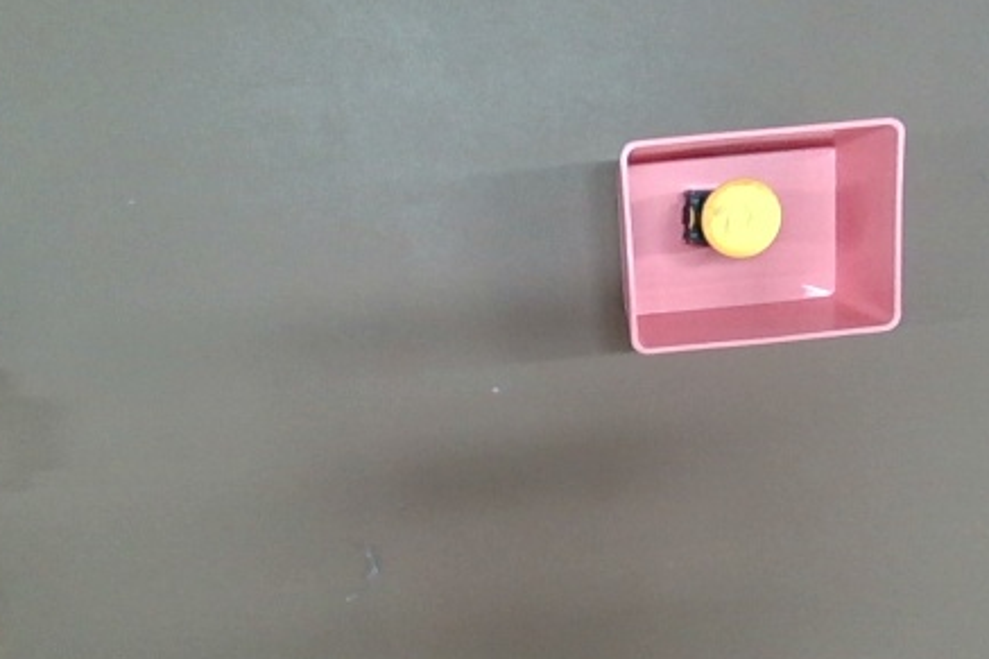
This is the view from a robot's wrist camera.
How much jaw opening does the yellow button at column 741, row 218 require, in inches? Leave out the unit. -> 1.6
